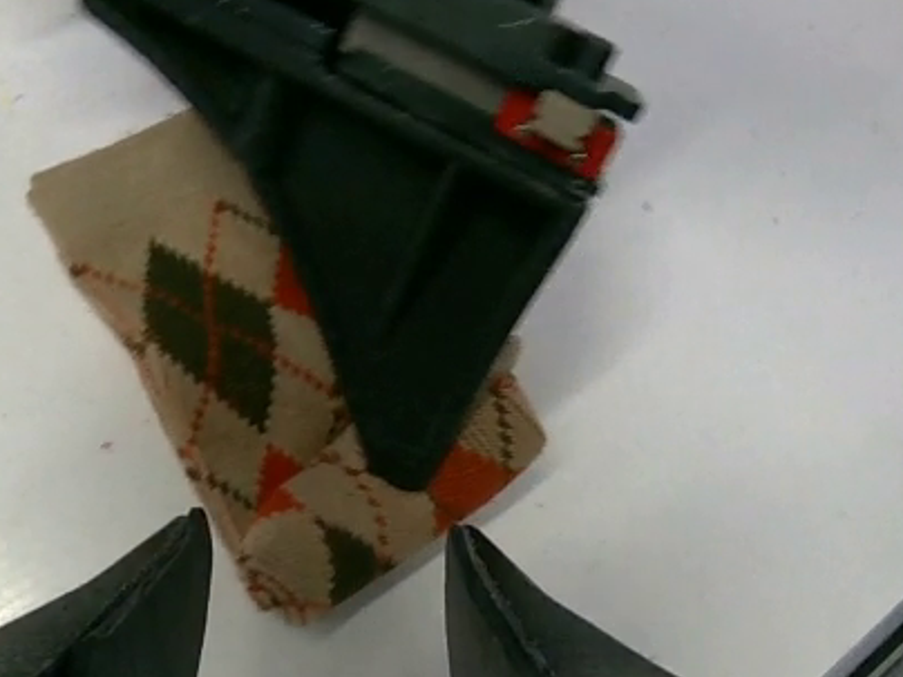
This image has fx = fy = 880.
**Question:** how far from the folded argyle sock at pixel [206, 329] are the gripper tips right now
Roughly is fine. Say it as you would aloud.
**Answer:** eight centimetres

